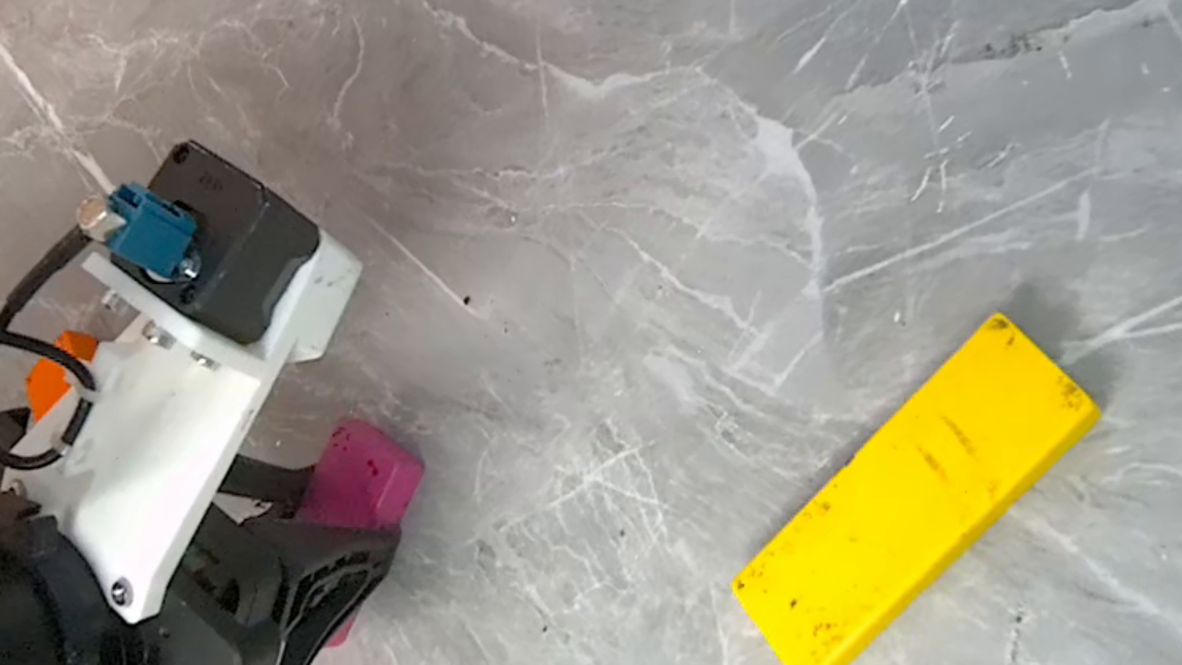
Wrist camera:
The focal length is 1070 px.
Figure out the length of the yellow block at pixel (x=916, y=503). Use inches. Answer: In real life, the yellow block at pixel (x=916, y=503) is about 3.5 in long.
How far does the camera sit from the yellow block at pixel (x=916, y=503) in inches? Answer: From the viewpoint of this photo, the yellow block at pixel (x=916, y=503) is 9.7 in away.
